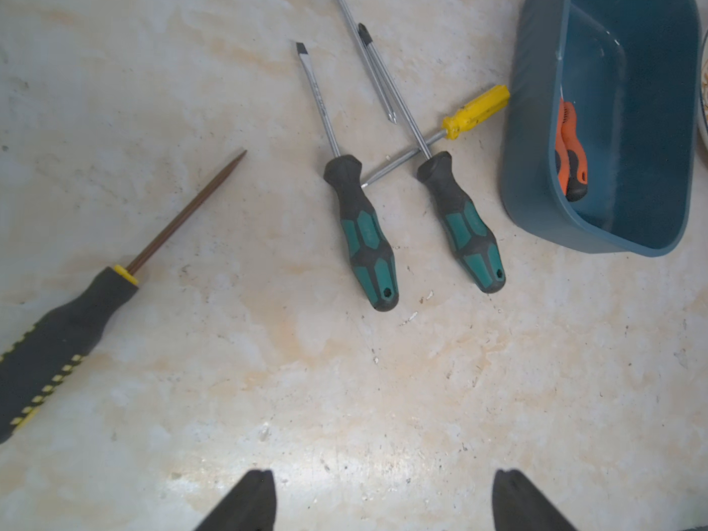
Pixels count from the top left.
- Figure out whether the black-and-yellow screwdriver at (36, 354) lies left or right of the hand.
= left
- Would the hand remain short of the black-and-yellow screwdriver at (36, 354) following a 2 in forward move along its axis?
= Yes
